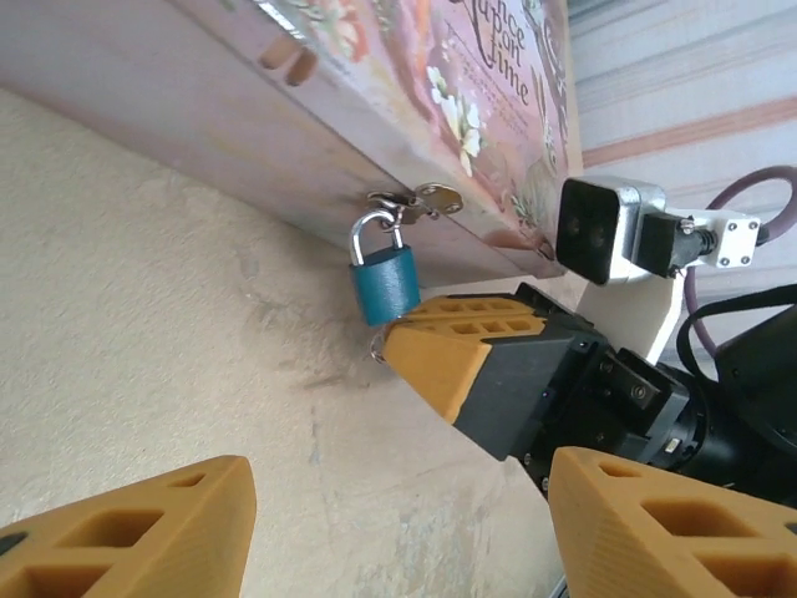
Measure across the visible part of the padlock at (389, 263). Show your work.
True size ~ 2.3 cm
Endpoints: (351, 274), (412, 258)
Apparent size = sqrt((412 - 351)**2 + (274 - 258)**2) = 63 px
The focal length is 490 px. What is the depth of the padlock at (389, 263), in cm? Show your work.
Depth = focal length * true size / apparent size = 490 * 2.3 / 63 = 17.9 cm
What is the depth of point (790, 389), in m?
0.198
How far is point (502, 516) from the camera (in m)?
0.355
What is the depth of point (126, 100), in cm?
12.7
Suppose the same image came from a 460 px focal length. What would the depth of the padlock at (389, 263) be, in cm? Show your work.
Depth = focal length * true size / apparent size = 460 * 2.3 / 63 = 16.8 cm
